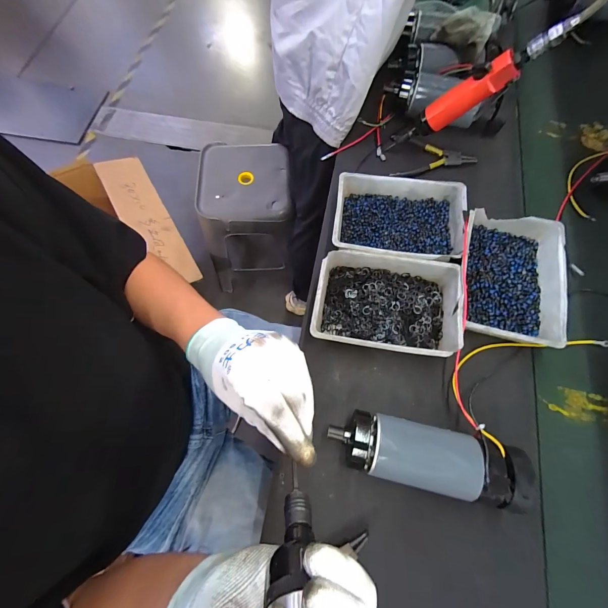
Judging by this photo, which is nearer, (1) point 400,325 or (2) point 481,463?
(2) point 481,463

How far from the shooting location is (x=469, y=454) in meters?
0.340

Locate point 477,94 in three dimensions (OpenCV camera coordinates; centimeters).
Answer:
(26.0, -31.3, 44.1)

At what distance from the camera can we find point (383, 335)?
44.1cm

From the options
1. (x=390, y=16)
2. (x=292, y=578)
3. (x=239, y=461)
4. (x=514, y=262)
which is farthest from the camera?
(x=239, y=461)

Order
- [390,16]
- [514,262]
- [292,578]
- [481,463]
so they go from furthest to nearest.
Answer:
[514,262]
[390,16]
[481,463]
[292,578]

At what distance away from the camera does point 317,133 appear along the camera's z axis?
0.572m

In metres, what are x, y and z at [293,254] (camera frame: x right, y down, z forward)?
(-0.032, -0.152, 0.910)

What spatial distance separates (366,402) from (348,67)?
20.75 inches

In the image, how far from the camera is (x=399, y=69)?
610mm

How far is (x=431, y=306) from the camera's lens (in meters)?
0.452

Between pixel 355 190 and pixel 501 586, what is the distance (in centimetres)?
59.8

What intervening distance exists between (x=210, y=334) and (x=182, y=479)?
0.346 metres

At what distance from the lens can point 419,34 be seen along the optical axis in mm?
628

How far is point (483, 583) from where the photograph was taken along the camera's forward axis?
383 millimetres

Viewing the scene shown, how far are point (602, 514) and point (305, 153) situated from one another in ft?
2.641

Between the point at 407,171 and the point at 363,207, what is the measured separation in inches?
4.97

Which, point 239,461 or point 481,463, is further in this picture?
point 239,461

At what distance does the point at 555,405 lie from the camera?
42.5cm

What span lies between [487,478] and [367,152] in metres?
0.553

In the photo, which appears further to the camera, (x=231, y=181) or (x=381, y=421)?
(x=231, y=181)

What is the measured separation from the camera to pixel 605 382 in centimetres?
44.2

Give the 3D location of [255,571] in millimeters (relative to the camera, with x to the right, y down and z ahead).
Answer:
(-29, 159, 175)
